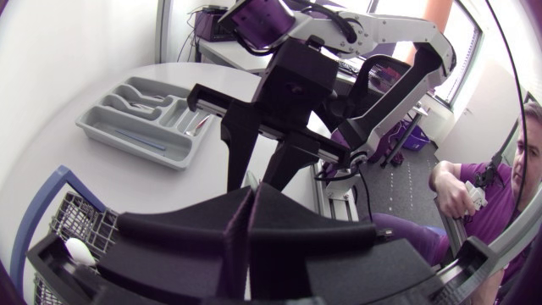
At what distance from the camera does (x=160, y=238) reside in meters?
0.04

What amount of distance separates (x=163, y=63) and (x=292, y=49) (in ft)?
2.96

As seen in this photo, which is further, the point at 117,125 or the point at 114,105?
the point at 114,105

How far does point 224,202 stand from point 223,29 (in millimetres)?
1345

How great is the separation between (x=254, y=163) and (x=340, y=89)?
3.629 ft

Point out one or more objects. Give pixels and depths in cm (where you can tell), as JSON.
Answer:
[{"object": "basket", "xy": [72, 229]}, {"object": "organizer", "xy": [136, 127], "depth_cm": 40.8}]

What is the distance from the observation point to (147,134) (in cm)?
41.6

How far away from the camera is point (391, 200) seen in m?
1.37

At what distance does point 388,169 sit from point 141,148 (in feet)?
6.78

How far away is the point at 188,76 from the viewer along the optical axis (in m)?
0.72

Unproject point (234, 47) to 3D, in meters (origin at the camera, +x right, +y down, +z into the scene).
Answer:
(-0.190, -0.600, 1.155)

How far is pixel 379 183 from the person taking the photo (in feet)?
4.93

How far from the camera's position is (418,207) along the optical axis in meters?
1.33

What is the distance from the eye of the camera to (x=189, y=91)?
0.55 m

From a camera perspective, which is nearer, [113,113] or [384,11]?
[113,113]

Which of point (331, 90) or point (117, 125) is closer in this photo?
point (331, 90)

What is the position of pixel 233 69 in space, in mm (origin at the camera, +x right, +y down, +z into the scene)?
(-139, -319, 853)

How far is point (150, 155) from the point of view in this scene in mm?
343
